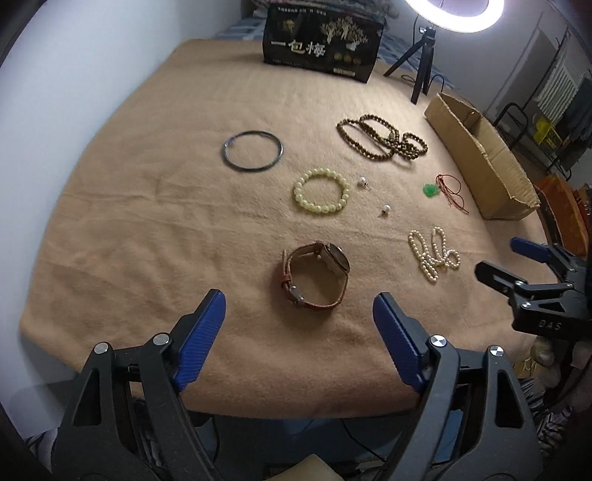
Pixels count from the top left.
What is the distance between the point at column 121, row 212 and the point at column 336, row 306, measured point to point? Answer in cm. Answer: Approximately 24.3 centimetres.
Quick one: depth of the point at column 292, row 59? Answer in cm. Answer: Roughly 37.5 centimetres.
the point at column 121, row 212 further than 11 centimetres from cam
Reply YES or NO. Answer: YES
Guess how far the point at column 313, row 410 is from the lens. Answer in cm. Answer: Around 14.4 centimetres.
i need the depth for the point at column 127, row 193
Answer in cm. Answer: That's 20.6 centimetres.
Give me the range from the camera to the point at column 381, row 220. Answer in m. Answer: The camera is 0.234 metres from the point at column 381, row 220.
